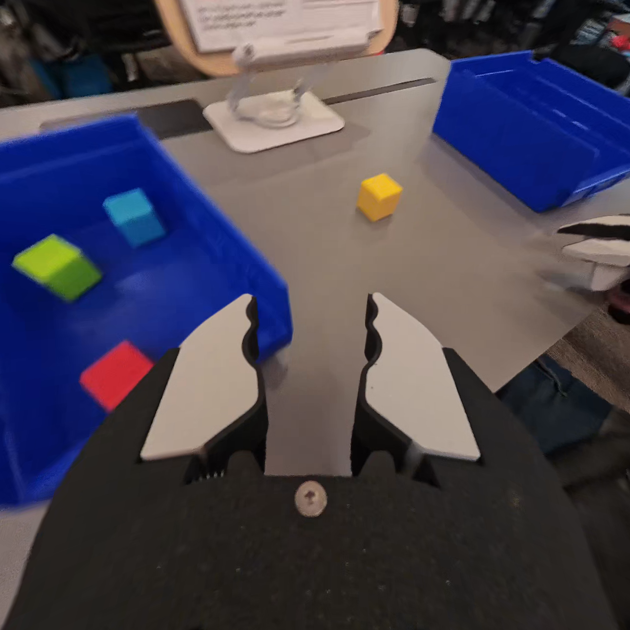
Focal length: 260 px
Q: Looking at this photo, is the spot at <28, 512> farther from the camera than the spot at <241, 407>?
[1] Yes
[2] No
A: 1
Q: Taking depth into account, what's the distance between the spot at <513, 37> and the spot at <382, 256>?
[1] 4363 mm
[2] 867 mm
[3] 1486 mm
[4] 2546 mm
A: 1
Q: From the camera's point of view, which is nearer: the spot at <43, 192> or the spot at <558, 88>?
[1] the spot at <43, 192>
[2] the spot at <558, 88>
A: 1
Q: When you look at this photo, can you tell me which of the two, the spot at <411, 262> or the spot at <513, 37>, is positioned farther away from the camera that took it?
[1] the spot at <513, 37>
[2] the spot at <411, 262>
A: 1
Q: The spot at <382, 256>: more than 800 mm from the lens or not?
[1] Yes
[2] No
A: 2
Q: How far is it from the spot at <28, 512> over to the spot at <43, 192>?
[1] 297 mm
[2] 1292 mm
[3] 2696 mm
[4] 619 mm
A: 1
